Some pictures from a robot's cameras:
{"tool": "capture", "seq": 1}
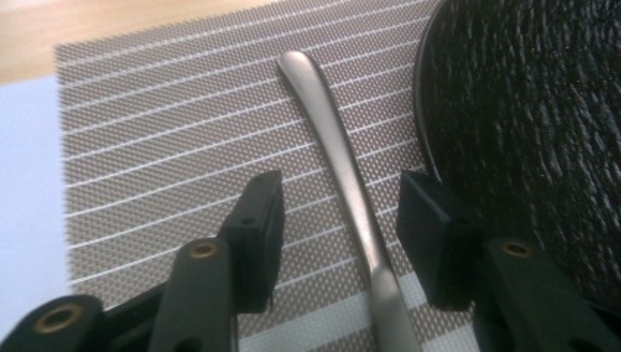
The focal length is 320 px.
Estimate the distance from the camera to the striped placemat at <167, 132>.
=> About 0.136 m.
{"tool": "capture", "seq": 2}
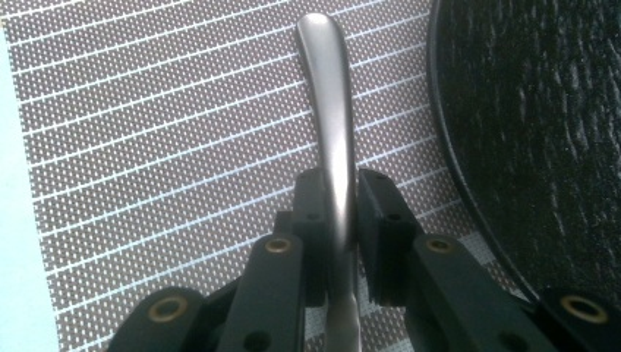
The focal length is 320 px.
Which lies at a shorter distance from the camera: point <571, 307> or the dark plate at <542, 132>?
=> That would be point <571, 307>.
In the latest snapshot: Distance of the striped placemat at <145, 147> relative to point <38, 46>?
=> ~0.060 m
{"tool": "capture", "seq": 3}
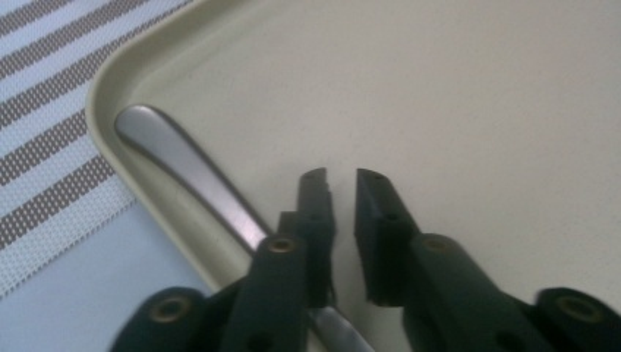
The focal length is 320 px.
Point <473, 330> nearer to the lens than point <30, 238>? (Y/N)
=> Y
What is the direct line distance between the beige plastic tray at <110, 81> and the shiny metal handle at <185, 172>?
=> 0.047 m or so.
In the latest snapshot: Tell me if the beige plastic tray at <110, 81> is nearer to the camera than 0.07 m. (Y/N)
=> N
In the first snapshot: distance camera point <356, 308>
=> Roughly 0.112 m.
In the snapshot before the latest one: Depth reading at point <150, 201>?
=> It's about 0.110 m away.
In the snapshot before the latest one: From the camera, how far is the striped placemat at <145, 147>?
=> Roughly 0.114 m from the viewpoint.
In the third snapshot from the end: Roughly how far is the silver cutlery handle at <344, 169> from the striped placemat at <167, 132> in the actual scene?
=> roughly 0.077 m
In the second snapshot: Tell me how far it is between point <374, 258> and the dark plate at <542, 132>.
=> Around 0.081 m, point to point.
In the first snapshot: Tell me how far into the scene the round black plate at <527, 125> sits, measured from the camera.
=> Its depth is about 0.132 m.
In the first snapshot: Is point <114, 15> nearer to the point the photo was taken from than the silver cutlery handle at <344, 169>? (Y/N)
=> N
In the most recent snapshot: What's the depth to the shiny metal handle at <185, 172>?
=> 0.123 m, roughly.
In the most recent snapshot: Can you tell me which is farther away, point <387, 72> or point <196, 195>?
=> It would be point <387, 72>.
